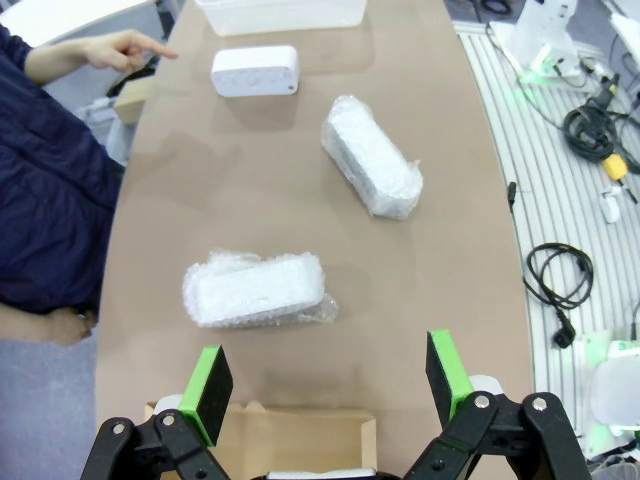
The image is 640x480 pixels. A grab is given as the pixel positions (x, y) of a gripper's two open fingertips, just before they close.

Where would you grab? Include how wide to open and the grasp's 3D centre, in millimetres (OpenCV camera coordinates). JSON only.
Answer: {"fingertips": [[253, 329], [255, 257]], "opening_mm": 84, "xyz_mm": [-77, 53, 405]}

